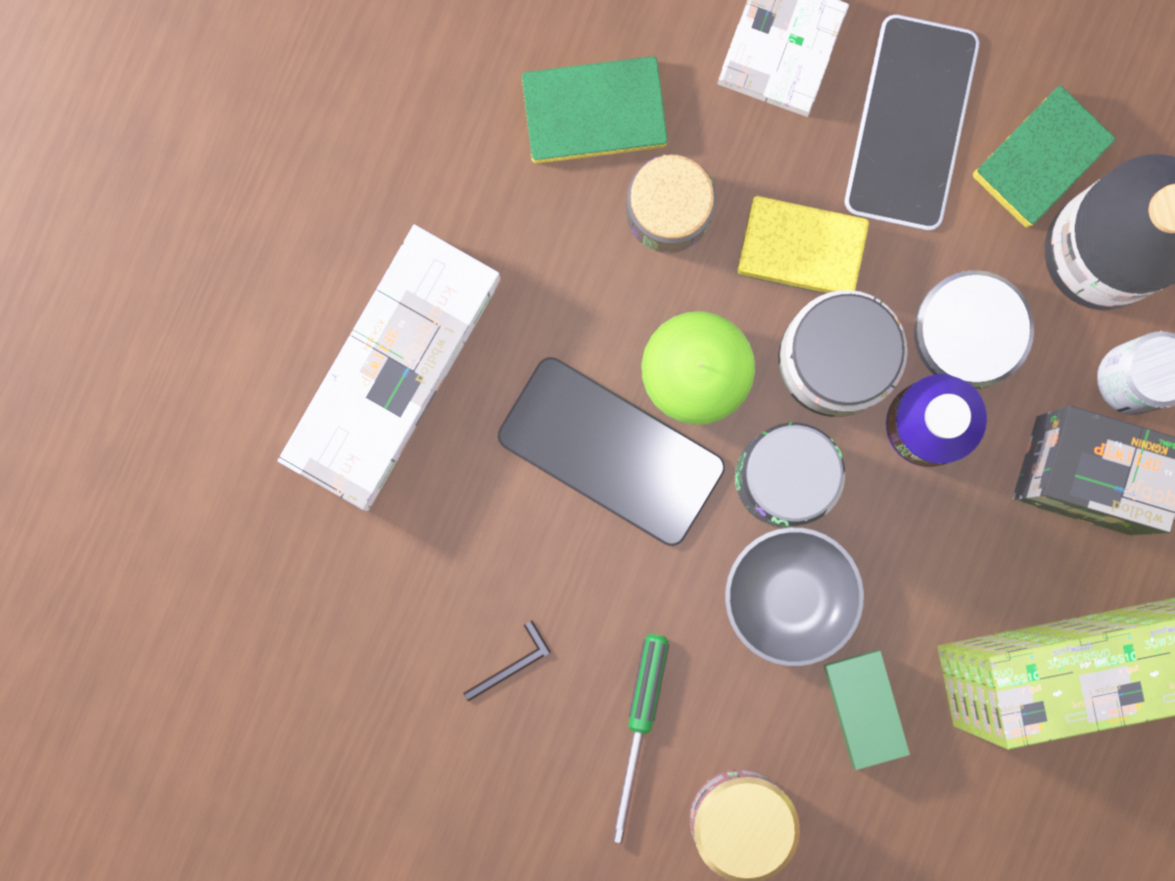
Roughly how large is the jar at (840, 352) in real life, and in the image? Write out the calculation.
Real size ~ 8.4 cm
Endpoints: (800, 312), (885, 397)
Size in the image = sqrt((885 - 800)**2 + (397 - 312)**2) = 120 px
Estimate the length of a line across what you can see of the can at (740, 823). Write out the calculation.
Real size ~ 8.2 cm
Endpoints: (703, 786), (784, 867)
Size in the image = sqrt((784 - 703)**2 + (867 - 786)**2) = 115 px
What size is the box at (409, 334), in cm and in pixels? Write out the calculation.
Real size ~ 19.4 cm
Endpoints: (323, 485), (458, 250)
Size in the image = sqrt((458 - 323)**2 + (485 - 250)**2) = 271 px
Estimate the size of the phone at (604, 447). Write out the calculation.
Real size ~ 15.7 cm
Endpoints: (519, 396), (703, 507)
Size in the image = sqrt((703 - 519)**2 + (507 - 396)**2) = 215 px
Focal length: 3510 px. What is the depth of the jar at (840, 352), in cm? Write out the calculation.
Depth = focal length * real size / size in the image = 3510 * 8.4 / 120 = 245.7 cm
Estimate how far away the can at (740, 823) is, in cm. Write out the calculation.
Depth = focal length * real size / size in the image = 3510 * 8.2 / 115 = 250.3 cm
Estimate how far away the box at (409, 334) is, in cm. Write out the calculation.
Depth = focal length * real size / size in the image = 3510 * 19.4 / 271 = 251.3 cm
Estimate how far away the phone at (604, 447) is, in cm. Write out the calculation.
Depth = focal length * real size / size in the image = 3510 * 15.7 / 215 = 256.3 cm
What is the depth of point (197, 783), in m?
2.567
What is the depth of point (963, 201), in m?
2.584
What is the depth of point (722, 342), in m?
2.510
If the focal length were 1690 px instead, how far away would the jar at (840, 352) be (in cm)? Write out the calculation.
Depth = focal length * real size / size in the image = 1690 * 8.4 / 120 = 118.3 cm
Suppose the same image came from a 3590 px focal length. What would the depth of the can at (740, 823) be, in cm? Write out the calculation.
Depth = focal length * real size / size in the image = 3590 * 8.2 / 115 = 256.0 cm
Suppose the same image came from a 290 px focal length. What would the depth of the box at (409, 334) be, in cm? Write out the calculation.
Depth = focal length * real size / size in the image = 290 * 19.4 / 271 = 20.8 cm
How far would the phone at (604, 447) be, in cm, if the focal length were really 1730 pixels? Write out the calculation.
Depth = focal length * real size / size in the image = 1730 * 15.7 / 215 = 126.3 cm
